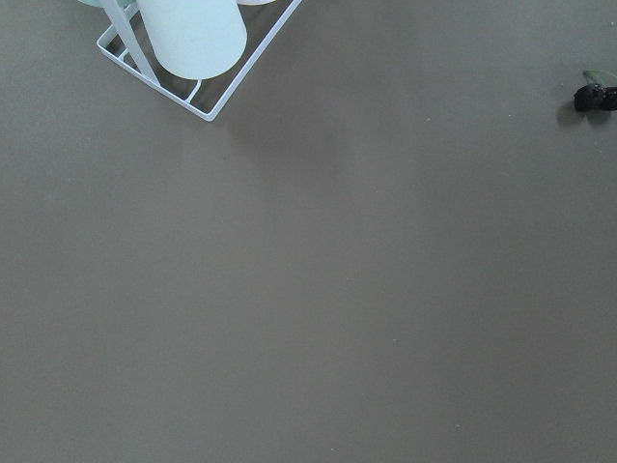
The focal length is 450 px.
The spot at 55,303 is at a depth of 15.8 inches.
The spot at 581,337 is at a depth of 16.4 inches.
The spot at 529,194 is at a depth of 17.3 inches.
